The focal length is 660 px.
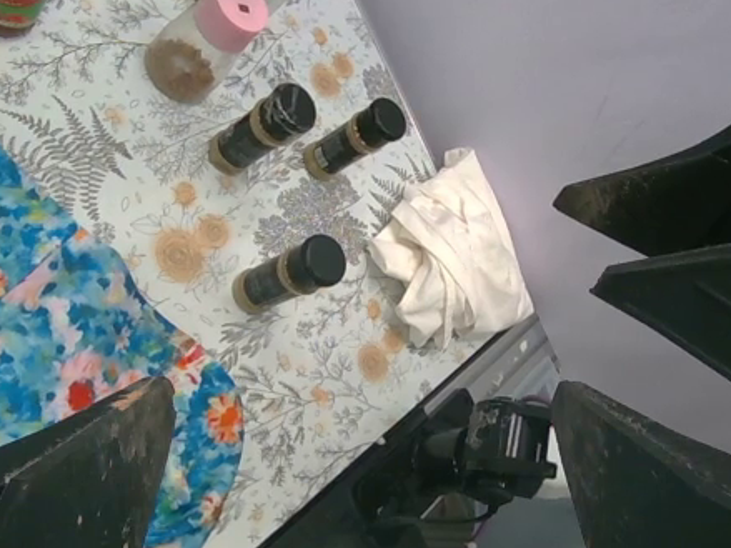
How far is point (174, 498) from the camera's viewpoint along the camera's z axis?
441 mm

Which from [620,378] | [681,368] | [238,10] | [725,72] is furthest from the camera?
[620,378]

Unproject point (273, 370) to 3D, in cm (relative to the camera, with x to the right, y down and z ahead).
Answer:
(-8.0, 8.4, 56.5)

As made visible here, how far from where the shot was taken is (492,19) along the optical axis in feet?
2.458

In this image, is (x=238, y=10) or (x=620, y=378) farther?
(x=620, y=378)

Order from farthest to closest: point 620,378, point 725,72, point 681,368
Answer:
point 620,378 > point 681,368 > point 725,72

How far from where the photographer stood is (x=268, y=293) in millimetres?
529

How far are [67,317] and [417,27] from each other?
55.6 cm

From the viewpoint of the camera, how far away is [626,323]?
0.790 metres

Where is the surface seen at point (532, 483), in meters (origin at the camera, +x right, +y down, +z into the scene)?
(0.140, 0.177, 0.539)

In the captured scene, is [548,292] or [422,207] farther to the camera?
[548,292]

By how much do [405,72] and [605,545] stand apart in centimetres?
78.1

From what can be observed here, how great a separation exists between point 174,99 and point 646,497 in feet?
1.797

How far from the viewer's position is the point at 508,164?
31.46 inches

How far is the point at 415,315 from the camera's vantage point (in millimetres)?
663

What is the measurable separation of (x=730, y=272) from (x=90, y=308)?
38.8 cm

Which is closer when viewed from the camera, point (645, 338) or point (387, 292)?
point (387, 292)

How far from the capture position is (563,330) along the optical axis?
84.3 centimetres

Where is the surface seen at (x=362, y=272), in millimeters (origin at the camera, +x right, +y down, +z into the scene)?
(-3, -1, 669)

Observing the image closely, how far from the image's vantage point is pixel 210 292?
544 mm

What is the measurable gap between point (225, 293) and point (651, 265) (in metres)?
0.381

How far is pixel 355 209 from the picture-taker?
2.259ft

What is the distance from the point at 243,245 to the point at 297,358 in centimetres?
11.1
